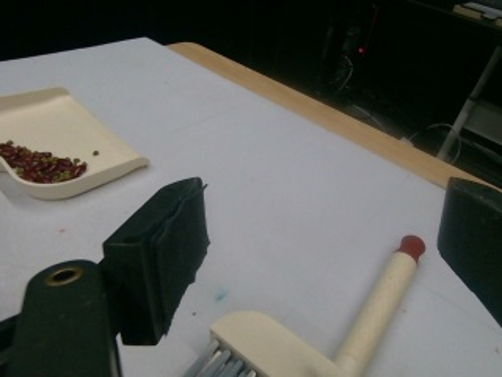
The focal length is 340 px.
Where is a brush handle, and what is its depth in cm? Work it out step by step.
Pixel: (355, 352)
Edges: (368, 298), (394, 312)
Apparent span = sqrt((394 - 368)^2 + (312 - 298)^2) = 30 px
True span ≈ 2.1 cm
Depth = focal length * true span / apparent span = 340 * 2.1 / 30 = 23.8 cm
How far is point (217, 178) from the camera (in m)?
0.349
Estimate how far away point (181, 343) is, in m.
0.219
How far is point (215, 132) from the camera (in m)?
0.411
